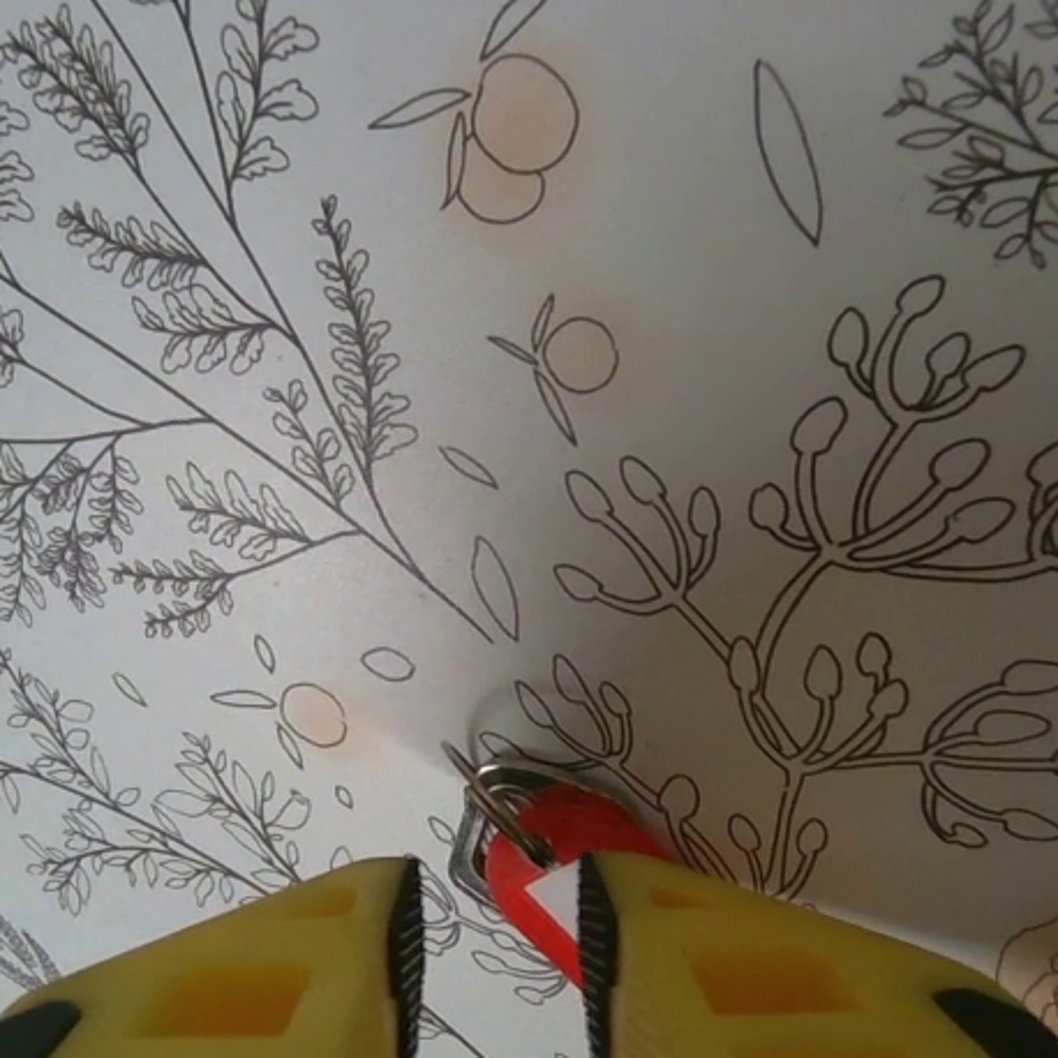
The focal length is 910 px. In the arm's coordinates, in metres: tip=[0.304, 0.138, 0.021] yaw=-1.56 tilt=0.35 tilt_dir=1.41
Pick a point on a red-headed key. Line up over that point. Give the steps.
Red-headed key: pixel (557, 839)
Where the gripper would land: (520, 855)
Gap right in the image ≈ 0.005 m
Gap up in the image ≈ 0.004 m
Image right, in the arm's axes = (cos(yaw), sin(yaw)) = (cos(-1.56), sin(-1.56)) = (0.011, -1.000)
Image up, in the arm's axes = (-sin(yaw), cos(yaw)) = (1.000, 0.011)
Move = gap right × image right + gap up × image up = 0.005 × (0.011, -1.000) + 0.004 × (1.000, 0.011) = (0.004, -0.005) m
New position = tip + move = (0.304, 0.138) + (0.004, -0.005) = (0.308, 0.133) m
Length of the move = √(0.004² + (-0.005)²) = 0.006 m
Lined up already (within 0.02 m)? 0.006 < 0.02, so yes
